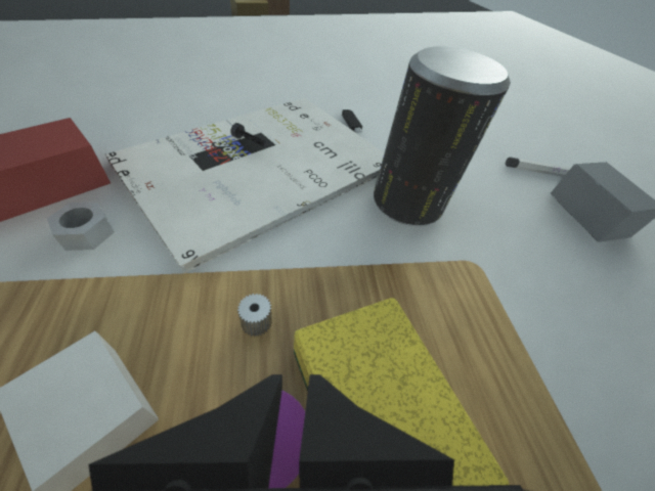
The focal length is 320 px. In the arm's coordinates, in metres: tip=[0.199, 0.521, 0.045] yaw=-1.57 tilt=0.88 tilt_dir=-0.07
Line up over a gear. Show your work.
Gear: at (255, 319)
Where the gripper would land, going straight down: (294, 403)
Offset right in the picture ≈ -0.025 m
Offset up in the picture ≈ 0.049 m
Picture right, in the arm's axes = (cos(yaw), sin(yaw)) = (cos(-1.57), sin(-1.57)) = (0.001, -1.000)
Picture up, in the arm's axes = (-sin(yaw), cos(yaw)) = (1.000, 0.001)
Move = offset right × picture right + offset up × picture up = -0.025 × (0.001, -1.000) + 0.049 × (1.000, 0.001) = (0.049, 0.025) m
Goal = tip + move = (0.199, 0.521) + (0.049, 0.025) = (0.248, 0.546) m
Distance to move = √(0.049² + 0.025²) = 0.055 m
Lined up before moving (within 0.02 m)? 0.055 ≥ 0.02, so no
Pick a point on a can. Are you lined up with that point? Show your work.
Can: at (436, 131)
Where the gripper would land, going straight down: (294, 403)
Offset right in the picture ≈ 0.083 m
Offset up in the picture ≈ 0.153 m
Picture right, in the arm's axes = (cos(yaw), sin(yaw)) = (cos(-1.57), sin(-1.57)) = (0.001, -1.000)
Picture up, in the arm's axes = (-sin(yaw), cos(yaw)) = (1.000, 0.001)
Move = offset right × picture right + offset up × picture up = 0.083 × (0.001, -1.000) + 0.153 × (1.000, 0.001) = (0.153, -0.083) m
Goal = tip + move = (0.199, 0.521) + (0.153, -0.083) = (0.352, 0.438) m
Distance to move = √(0.153² + (-0.083)²) = 0.174 m
Lined up (within 0.02 m)? 0.174 ≥ 0.02, so no
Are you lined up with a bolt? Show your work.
Bolt: at (241, 133)
Where the gripper would land, going straight down: (294, 403)
Offset right in the picture ≈ -0.066 m
Offset up in the picture ≈ 0.248 m
Picture right, in the arm's axes = (cos(yaw), sin(yaw)) = (cos(-1.57), sin(-1.57)) = (0.001, -1.000)
Picture up, in the arm's axes = (-sin(yaw), cos(yaw)) = (1.000, 0.001)
Move = offset right × picture right + offset up × picture up = -0.066 × (0.001, -1.000) + 0.248 × (1.000, 0.001) = (0.248, 0.066) m
Goal = tip + move = (0.199, 0.521) + (0.248, 0.066) = (0.447, 0.587) m
Distance to move = √(0.248² + 0.066²) = 0.257 m
Lined up (within 0.02 m)? 0.257 ≥ 0.02, so no
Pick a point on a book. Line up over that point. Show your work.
Book: at (242, 177)
Where the gripper would land, going straight down: (294, 403)
Offset right in the picture ≈ -0.056 m
Offset up in the picture ≈ 0.191 m
Picture right, in the arm's axes = (cos(yaw), sin(yaw)) = (cos(-1.57), sin(-1.57)) = (0.001, -1.000)
Picture up, in the arm's axes = (-sin(yaw), cos(yaw)) = (1.000, 0.001)
Move = offset right × picture right + offset up × picture up = -0.056 × (0.001, -1.000) + 0.191 × (1.000, 0.001) = (0.191, 0.056) m
Goal = tip + move = (0.199, 0.521) + (0.191, 0.056) = (0.390, 0.577) m
Distance to move = √(0.191² + 0.056²) = 0.199 m
Lined up before moving (within 0.02 m)? 0.199 ≥ 0.02, so no
